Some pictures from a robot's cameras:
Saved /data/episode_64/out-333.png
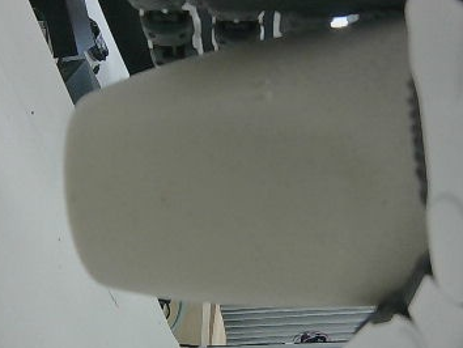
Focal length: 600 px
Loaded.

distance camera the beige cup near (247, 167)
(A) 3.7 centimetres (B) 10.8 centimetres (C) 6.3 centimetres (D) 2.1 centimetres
(B)
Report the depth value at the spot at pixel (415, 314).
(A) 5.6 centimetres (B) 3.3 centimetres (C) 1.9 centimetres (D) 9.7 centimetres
(D)
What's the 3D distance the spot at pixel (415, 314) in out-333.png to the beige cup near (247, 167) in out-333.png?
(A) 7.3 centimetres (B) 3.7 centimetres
(B)
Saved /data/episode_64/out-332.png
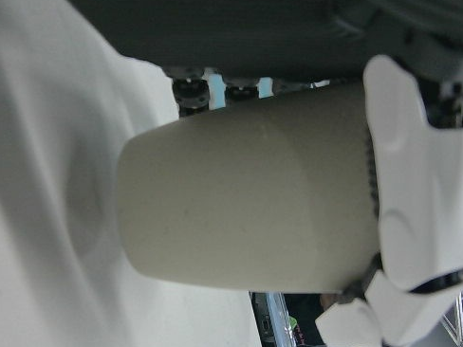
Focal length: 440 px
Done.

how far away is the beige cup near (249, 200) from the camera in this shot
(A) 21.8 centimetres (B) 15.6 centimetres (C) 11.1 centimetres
(C)
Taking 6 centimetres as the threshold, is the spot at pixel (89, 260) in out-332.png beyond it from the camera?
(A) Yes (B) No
(A)
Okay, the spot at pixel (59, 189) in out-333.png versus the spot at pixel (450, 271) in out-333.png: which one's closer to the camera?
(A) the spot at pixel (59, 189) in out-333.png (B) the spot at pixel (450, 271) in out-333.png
(B)
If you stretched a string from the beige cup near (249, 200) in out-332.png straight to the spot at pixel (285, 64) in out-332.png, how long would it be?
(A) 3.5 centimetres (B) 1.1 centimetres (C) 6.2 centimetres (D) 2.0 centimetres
(A)
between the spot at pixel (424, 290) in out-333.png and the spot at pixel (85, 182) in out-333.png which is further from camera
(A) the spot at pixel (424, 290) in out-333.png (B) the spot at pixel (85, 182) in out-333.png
(B)
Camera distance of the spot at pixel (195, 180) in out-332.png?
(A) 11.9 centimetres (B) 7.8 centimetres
(A)
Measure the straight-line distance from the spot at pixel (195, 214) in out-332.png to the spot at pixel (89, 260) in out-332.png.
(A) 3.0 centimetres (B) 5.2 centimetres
(B)
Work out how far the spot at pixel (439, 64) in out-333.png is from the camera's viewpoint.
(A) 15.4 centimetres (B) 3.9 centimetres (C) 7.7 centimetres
(C)
